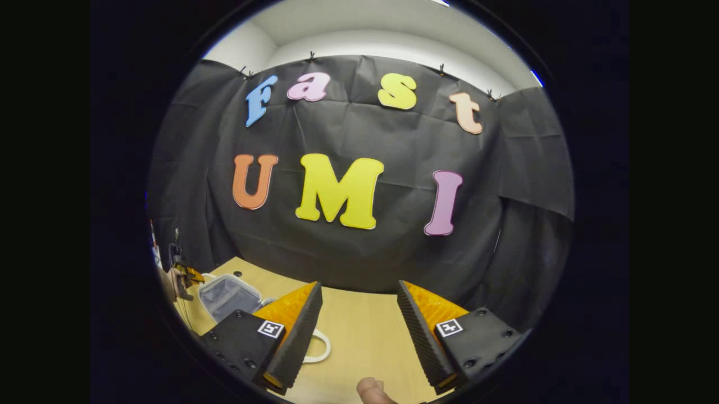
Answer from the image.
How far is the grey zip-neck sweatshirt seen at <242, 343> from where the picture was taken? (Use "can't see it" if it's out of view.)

can't see it

